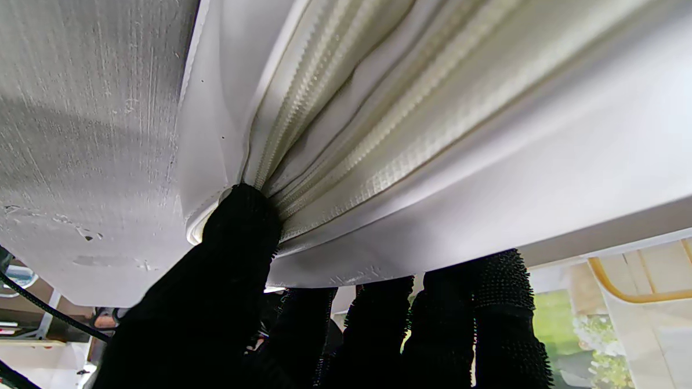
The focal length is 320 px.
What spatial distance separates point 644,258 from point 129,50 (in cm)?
65.1

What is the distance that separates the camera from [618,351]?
1.539ft

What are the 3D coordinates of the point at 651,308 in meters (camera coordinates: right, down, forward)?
(0.445, 0.166, 0.451)

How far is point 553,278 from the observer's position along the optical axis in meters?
0.55

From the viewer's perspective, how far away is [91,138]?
189 millimetres

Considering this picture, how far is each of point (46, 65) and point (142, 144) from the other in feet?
0.21

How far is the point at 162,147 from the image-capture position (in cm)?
20.2

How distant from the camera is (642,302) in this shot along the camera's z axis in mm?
459

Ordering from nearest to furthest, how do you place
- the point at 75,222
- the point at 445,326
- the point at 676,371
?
the point at 445,326, the point at 75,222, the point at 676,371

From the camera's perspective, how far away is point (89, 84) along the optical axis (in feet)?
0.51

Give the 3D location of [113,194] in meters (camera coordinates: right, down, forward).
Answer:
(-0.183, 0.000, 0.248)

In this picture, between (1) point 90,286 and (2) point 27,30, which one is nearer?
(2) point 27,30

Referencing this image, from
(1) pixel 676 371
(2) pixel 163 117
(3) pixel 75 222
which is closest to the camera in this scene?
(2) pixel 163 117

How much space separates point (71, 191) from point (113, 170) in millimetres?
49

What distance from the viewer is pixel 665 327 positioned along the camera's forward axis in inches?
17.16

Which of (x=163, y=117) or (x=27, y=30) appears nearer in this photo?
(x=27, y=30)

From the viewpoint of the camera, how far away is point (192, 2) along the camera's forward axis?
11.9 cm

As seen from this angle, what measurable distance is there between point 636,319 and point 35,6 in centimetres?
69.6

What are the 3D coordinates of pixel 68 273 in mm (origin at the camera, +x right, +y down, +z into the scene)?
(-364, 104, 406)

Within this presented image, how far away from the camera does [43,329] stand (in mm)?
1508

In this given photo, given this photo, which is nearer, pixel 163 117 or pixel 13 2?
pixel 13 2

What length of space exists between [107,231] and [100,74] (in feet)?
0.70

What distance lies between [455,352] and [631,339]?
558 mm
